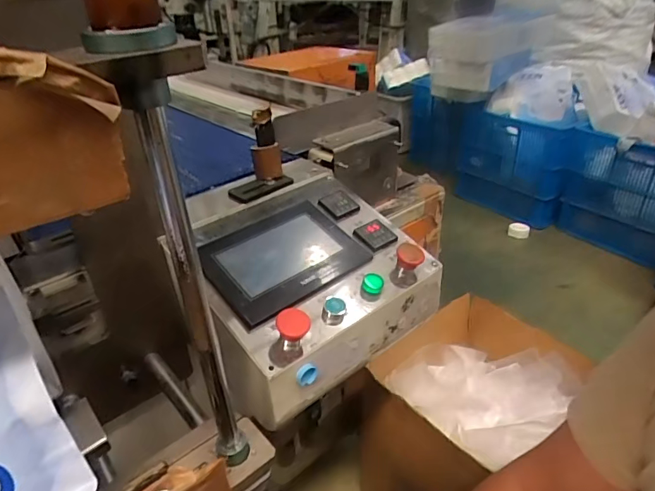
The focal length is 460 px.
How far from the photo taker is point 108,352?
65.2cm

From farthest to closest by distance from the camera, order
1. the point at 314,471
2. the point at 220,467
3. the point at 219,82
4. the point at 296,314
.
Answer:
the point at 219,82
the point at 314,471
the point at 296,314
the point at 220,467

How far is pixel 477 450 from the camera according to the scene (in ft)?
2.71

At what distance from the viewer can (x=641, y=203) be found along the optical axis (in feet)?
6.04

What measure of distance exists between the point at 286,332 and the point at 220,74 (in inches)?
40.79

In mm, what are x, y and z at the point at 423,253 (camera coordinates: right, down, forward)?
(135, 11, 641)

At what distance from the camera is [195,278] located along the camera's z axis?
0.36 metres

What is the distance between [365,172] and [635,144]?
142.9 centimetres

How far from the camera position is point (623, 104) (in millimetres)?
1839

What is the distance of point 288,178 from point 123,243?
28.8cm

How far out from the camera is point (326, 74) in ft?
3.97

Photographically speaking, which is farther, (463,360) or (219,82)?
(219,82)

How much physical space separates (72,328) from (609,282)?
199.5cm

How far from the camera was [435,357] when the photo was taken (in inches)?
41.98

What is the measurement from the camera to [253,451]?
0.49 metres

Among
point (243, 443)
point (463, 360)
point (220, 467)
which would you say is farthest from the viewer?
point (463, 360)

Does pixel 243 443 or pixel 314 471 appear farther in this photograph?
pixel 314 471

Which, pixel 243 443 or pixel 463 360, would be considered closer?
pixel 243 443

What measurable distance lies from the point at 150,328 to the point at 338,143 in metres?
0.49

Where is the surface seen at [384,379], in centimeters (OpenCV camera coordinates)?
(12.7, 29.6, 101.4)

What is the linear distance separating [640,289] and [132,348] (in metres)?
1.94

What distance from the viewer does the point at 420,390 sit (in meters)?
1.02

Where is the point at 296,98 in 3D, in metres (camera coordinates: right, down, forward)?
(-0.076, -0.356, 1.110)
